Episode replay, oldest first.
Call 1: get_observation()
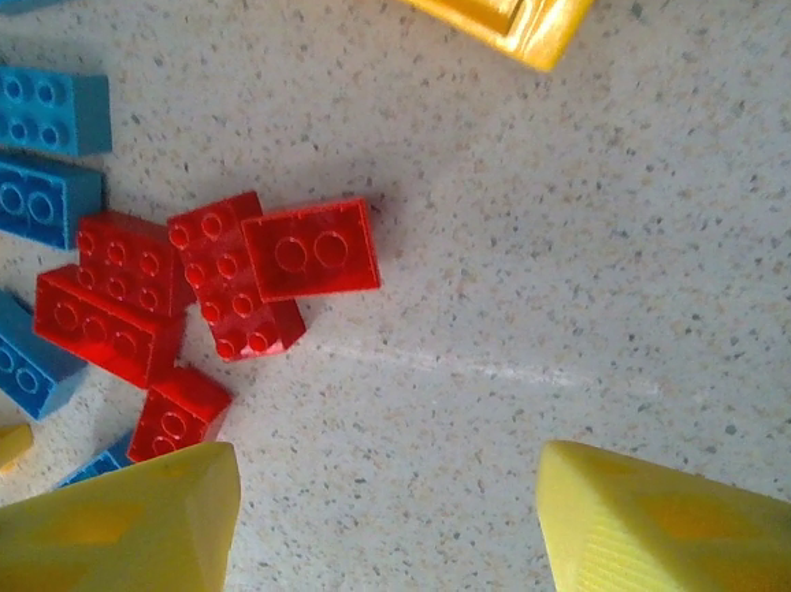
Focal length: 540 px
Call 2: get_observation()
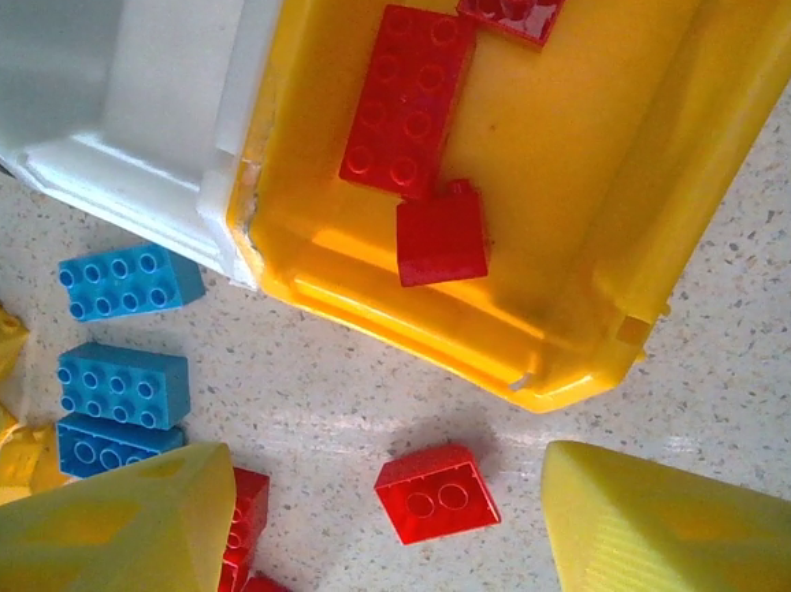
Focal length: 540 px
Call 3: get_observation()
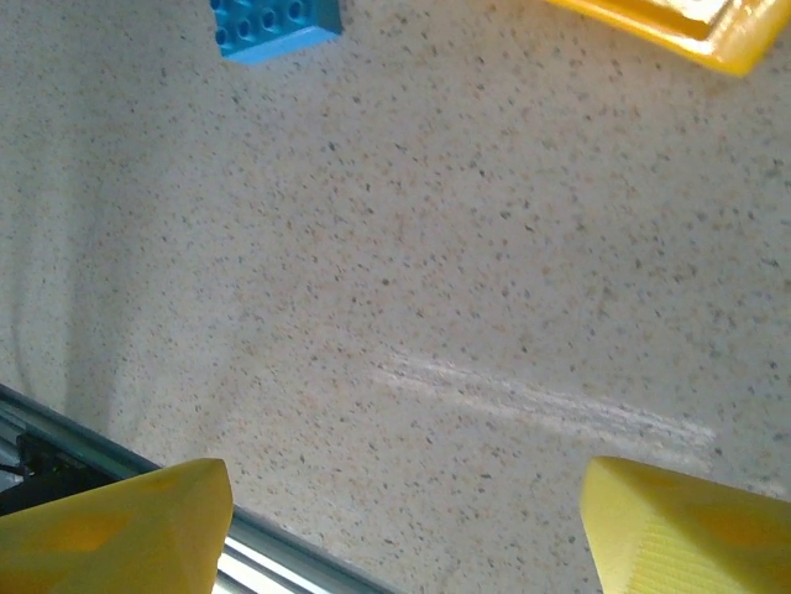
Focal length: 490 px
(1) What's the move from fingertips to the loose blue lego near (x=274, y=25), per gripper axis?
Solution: left 5.9cm; up 8.9cm; forward 18.6cm
